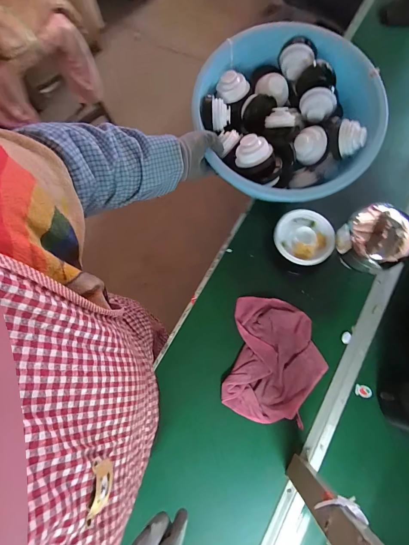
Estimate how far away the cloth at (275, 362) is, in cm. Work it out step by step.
Edges: (274, 298), (274, 423)
True size ≈ 25.7 cm
Size in the image = 423 - 298 = 125 px
Focal length ≈ 290 px
Distance from the camera = focal length · true size / size in the image = 290 · 25.7 / 125 = 59.6 cm
